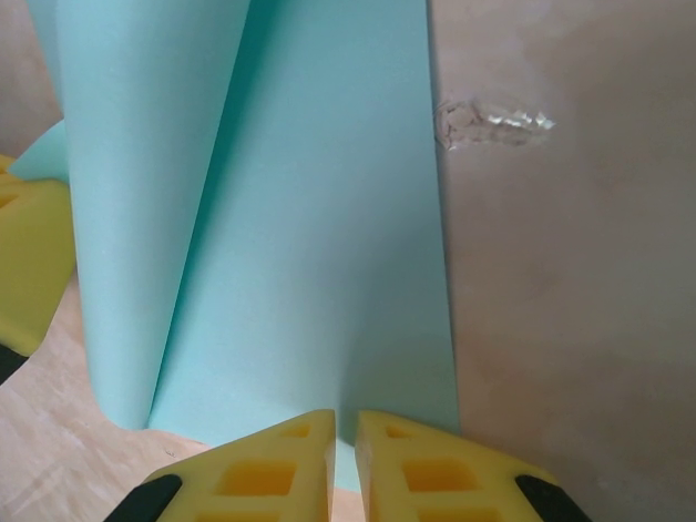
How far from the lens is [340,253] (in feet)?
0.259

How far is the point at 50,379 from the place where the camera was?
17.0 cm

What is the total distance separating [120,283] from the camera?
0.092 meters

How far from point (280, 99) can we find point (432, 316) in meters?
0.046

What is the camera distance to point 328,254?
3.16 inches

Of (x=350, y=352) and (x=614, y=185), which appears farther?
(x=350, y=352)

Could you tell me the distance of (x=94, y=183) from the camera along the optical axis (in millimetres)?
79

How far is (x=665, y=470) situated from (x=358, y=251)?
5.7 centimetres

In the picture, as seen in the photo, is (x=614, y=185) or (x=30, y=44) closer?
(x=614, y=185)

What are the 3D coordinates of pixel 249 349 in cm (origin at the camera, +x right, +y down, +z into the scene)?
(-2.2, 2.0, 9.9)

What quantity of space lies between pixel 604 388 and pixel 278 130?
67 mm

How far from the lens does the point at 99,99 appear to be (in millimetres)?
70

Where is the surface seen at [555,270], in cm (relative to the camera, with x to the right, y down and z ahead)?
(3.0, 0.1, 6.3)

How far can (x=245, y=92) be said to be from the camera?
0.079m

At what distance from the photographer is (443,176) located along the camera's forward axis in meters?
0.067

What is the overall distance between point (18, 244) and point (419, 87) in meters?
0.092

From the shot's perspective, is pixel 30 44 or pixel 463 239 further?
pixel 30 44

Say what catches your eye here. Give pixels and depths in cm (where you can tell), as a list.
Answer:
- paper (316,249): 8.1 cm
- small clear scrap (492,121)
